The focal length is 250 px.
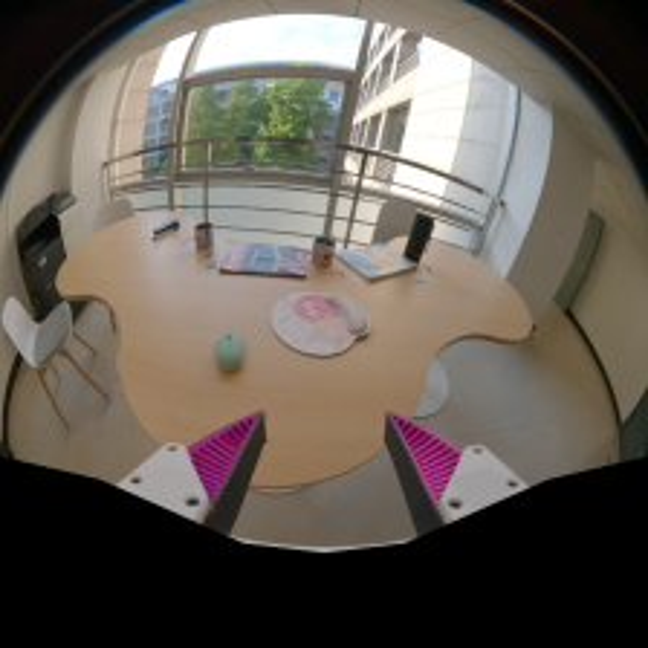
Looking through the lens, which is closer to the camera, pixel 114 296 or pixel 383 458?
pixel 114 296

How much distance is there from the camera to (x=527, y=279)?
168.5 centimetres

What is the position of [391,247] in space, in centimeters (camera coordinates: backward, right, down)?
(-107.7, 30.3, -34.1)

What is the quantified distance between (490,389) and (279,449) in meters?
1.754

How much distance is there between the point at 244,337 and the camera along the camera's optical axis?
55.1cm

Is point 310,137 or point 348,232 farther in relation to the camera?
point 348,232

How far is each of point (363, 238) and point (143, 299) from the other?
6.348 ft

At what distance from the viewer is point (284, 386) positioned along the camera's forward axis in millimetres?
474

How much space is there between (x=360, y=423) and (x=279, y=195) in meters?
2.035

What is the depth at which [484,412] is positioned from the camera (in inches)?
53.74

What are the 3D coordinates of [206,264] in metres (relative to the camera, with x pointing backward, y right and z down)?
(-0.750, -0.384, -0.191)

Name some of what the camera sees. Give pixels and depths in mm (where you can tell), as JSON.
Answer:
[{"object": "curvy wooden table", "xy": [175, 391], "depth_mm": 412}, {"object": "book", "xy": [383, 256], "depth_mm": 963}, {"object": "white chair", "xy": [41, 334]}, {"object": "small green cup", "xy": [232, 354], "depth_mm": 468}, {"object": "round pale mat", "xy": [310, 322], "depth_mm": 616}]

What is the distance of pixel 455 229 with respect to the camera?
85.24 inches

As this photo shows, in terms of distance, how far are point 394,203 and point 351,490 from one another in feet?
5.781

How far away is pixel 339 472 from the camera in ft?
1.178

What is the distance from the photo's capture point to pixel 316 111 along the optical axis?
4.831 feet

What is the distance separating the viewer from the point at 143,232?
0.901 metres

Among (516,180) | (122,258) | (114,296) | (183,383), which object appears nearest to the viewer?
(183,383)
